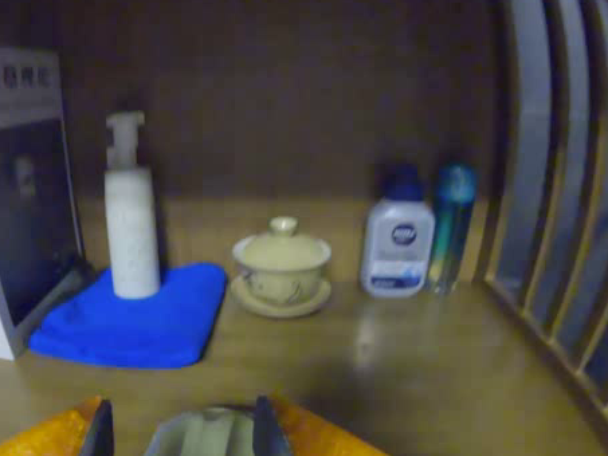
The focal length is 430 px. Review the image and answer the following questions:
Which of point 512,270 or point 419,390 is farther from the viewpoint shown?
point 512,270

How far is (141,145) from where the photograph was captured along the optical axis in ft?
1.26

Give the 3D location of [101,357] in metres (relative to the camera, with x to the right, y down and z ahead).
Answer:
(-0.145, 0.112, 0.282)

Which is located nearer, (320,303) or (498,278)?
(320,303)

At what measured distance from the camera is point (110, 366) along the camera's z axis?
0.28 meters

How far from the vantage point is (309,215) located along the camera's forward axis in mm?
423

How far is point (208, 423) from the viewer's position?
0.17 metres

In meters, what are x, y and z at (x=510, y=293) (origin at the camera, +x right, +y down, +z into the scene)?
(0.214, 0.071, 0.396)

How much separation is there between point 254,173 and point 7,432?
0.33 meters

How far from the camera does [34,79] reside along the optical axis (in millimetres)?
298

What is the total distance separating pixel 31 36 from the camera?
1.086 ft

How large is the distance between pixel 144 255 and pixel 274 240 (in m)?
0.12

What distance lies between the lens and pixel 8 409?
21.2 centimetres

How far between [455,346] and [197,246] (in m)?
0.27

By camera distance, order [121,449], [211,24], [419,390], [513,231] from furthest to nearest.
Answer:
[513,231] → [211,24] → [419,390] → [121,449]

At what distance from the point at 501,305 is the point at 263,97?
32.5 centimetres

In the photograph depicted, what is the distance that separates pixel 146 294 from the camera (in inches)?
14.29

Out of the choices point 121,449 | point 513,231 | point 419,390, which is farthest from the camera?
point 513,231

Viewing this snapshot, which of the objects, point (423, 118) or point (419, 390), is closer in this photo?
point (419, 390)

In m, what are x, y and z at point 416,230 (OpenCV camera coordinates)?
(0.107, 0.002, 0.397)

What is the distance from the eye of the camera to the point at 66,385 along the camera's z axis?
0.25 meters

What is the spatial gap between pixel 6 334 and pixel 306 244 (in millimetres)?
262

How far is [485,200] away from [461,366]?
205 millimetres
